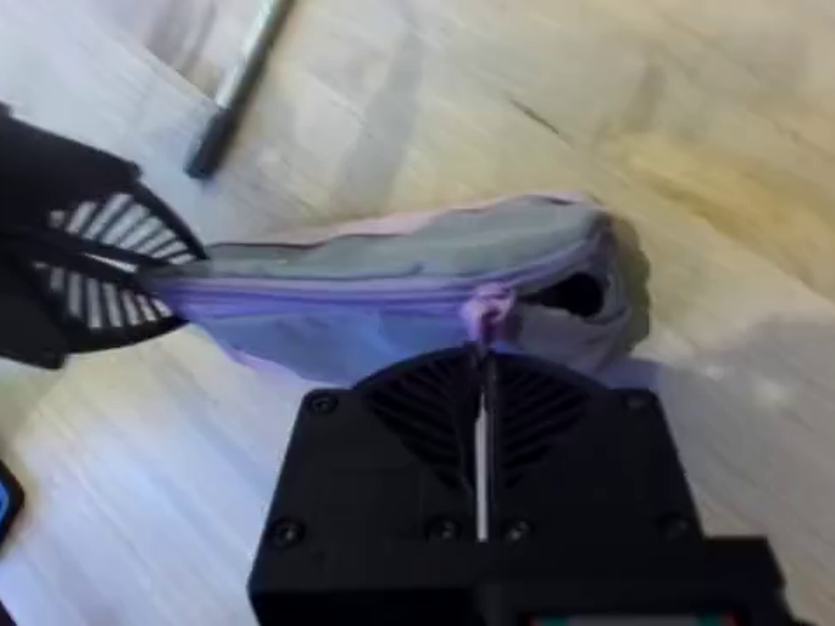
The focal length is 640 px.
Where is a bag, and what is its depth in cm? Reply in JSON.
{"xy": [341, 298], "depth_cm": 23.0}
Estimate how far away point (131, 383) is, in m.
0.394
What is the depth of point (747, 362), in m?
0.266
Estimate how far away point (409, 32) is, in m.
0.330
